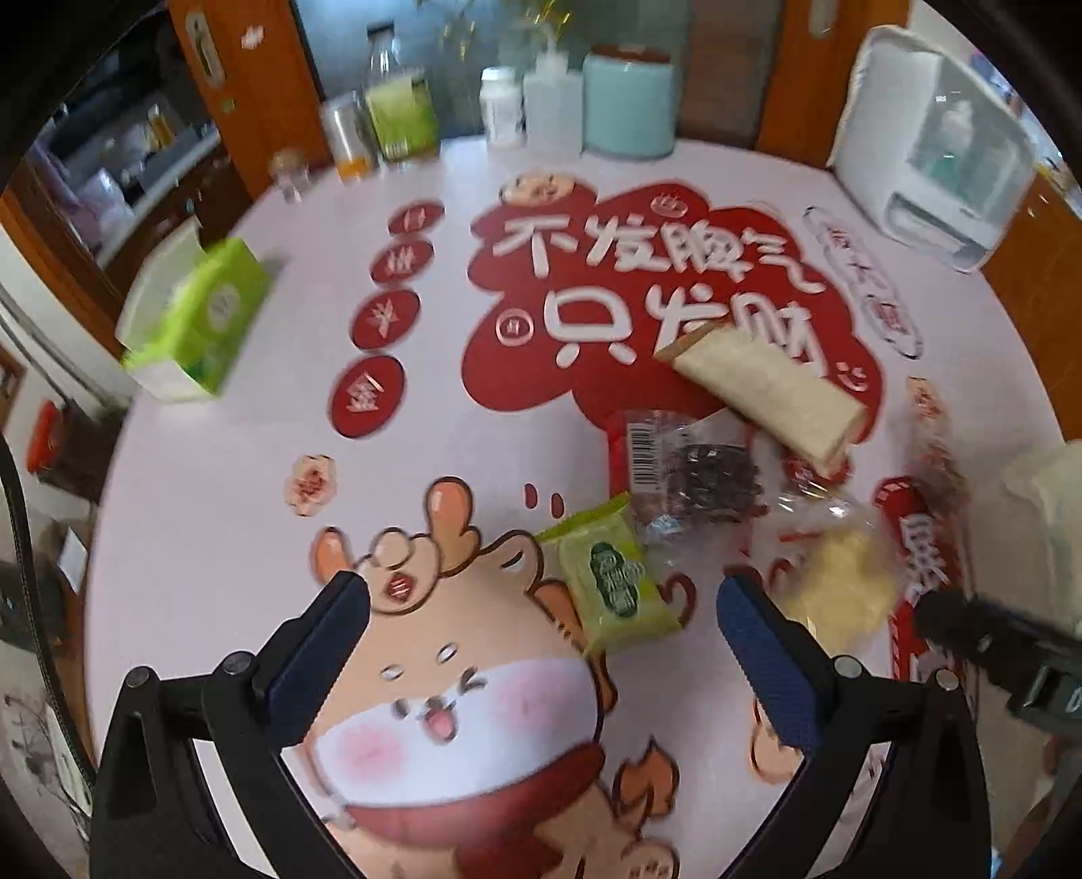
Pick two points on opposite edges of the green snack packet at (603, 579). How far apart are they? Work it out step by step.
Actual span ~ 3.7 cm
Edge pixels: (571, 593), (645, 563)
Span in pixels = sqrt((645 - 571)**2 + (593 - 563)**2) = 80 px
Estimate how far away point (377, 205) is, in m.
0.35
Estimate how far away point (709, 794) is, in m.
0.15
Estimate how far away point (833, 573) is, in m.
0.16
